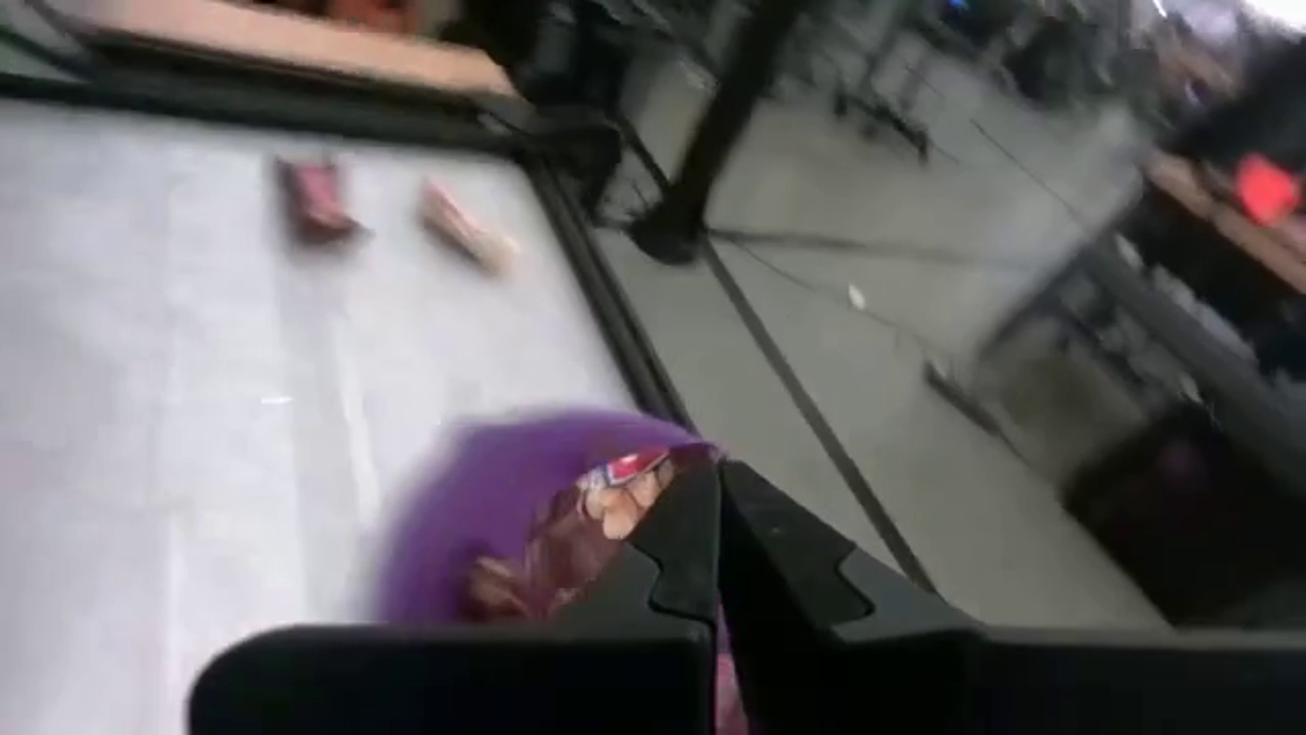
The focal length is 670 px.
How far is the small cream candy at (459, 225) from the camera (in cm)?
45.5
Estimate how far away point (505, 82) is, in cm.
60.2
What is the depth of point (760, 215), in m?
2.548
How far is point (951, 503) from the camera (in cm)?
184.2
